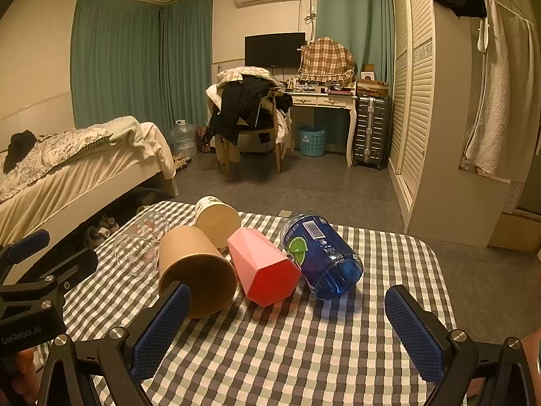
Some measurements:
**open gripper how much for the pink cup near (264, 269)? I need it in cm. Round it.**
roughly 6cm

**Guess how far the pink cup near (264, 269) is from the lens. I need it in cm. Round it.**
roughly 24cm

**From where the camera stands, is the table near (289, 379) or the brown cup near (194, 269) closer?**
the table

